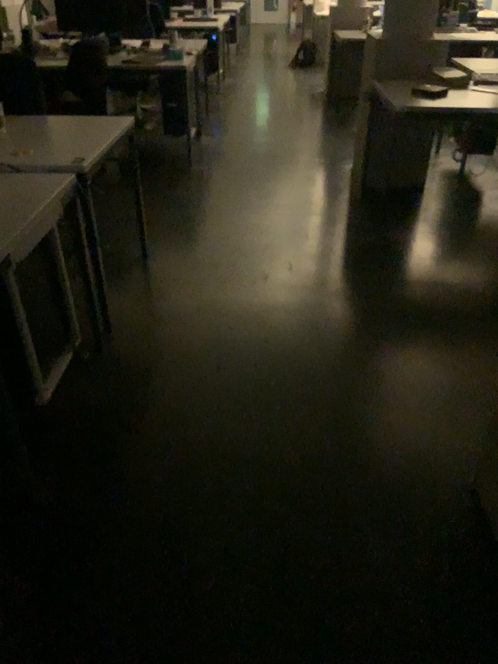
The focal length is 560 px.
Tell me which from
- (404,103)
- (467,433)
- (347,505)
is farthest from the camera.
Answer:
(404,103)

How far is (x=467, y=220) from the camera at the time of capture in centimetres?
349

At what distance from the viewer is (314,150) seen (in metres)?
4.75

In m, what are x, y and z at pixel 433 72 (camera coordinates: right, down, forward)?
(1.16, -1.57, 3.49)

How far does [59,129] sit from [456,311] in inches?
77.9

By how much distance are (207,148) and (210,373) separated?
3.09 meters

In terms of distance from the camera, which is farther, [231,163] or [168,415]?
[231,163]

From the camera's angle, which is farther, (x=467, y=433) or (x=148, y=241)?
(x=148, y=241)

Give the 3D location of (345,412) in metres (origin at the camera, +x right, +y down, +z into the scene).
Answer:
(0.35, 0.31, 2.01)

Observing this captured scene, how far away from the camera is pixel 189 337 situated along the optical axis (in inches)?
94.6

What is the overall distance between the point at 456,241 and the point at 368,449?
1835mm

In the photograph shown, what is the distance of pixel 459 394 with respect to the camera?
82.4 inches

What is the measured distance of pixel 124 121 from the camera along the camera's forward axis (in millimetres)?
2668

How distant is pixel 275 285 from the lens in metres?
2.80

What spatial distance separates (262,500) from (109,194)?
9.26 ft

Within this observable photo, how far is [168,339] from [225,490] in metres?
0.85

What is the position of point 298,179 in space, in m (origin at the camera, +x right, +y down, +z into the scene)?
(0.37, -1.08, 4.13)

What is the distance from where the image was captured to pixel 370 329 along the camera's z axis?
2.47 m

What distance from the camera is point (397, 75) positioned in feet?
11.7

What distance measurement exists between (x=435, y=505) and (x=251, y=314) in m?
1.21

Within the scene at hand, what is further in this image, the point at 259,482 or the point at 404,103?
the point at 404,103

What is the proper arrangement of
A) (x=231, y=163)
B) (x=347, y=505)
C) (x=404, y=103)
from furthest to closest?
(x=231, y=163)
(x=404, y=103)
(x=347, y=505)

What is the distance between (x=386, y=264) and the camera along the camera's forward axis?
9.77 feet
